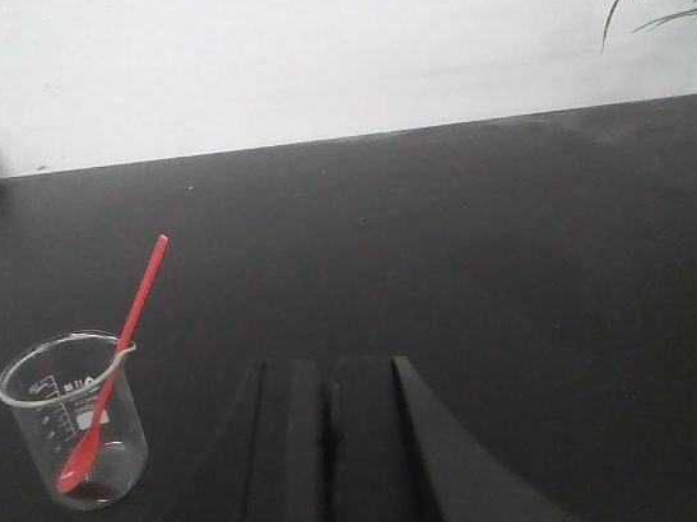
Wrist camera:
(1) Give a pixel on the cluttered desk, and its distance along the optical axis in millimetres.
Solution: not in this picture
